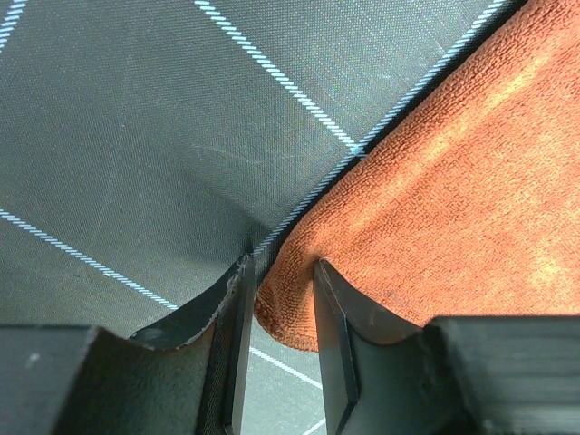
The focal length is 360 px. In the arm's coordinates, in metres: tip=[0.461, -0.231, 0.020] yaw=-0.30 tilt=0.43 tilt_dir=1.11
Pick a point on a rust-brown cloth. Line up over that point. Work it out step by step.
Rust-brown cloth: pixel (456, 221)
Spot straight below the gripper: (282, 263)
Gap right in the image ≈ 0.072 m
Gap up in the image ≈ 0.016 m
Image right, in the arm's axes = (cos(yaw), sin(yaw)) = (cos(-0.30), sin(-0.30)) = (0.955, -0.296)
Image up, in the arm's axes = (-sin(yaw), cos(yaw)) = (0.296, 0.955)
Move = gap right × image right + gap up × image up = 0.072 × (0.955, -0.296) + 0.016 × (0.296, 0.955) = (0.073, -0.006) m
Goal = tip + move = (0.461, -0.231) + (0.073, -0.006) = (0.534, -0.237) m
Length of the move = √(0.073² + (-0.006)²) = 0.073 m
Lined up before moving (within 0.02 m)? 0.073 ≥ 0.02, so no
